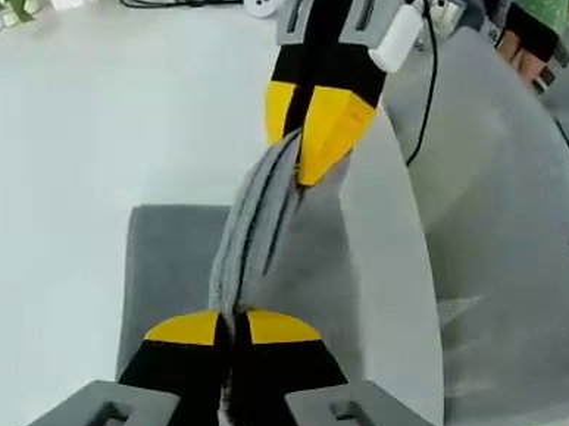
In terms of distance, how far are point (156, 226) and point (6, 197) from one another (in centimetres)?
20.0

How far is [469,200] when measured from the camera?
11.96 inches

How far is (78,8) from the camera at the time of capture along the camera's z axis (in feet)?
1.463

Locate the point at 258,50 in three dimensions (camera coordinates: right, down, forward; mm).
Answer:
(-36, -246, 428)

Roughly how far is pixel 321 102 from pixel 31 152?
359 millimetres

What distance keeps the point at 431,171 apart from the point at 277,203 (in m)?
0.278

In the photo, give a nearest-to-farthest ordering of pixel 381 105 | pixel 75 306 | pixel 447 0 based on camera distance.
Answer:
1. pixel 75 306
2. pixel 381 105
3. pixel 447 0

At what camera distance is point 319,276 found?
0.284 meters

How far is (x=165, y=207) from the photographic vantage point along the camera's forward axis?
28.2 cm

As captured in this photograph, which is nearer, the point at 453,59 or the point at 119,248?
the point at 119,248

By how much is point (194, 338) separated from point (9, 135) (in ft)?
1.360

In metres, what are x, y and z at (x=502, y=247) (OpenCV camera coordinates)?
(0.229, 0.045, 0.268)

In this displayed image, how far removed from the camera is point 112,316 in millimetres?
232

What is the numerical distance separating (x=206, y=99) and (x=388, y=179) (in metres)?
0.244

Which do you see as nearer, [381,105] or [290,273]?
[290,273]

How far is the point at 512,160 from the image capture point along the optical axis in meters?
0.269

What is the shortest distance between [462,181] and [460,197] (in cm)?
1.8

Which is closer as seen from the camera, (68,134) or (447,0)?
(68,134)

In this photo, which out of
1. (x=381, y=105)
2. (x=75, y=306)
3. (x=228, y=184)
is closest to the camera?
(x=75, y=306)

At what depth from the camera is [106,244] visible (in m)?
0.260

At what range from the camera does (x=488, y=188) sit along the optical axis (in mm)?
289

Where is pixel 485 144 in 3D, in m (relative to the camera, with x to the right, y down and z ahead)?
(0.231, -0.066, 0.294)

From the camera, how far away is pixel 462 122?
1.041ft
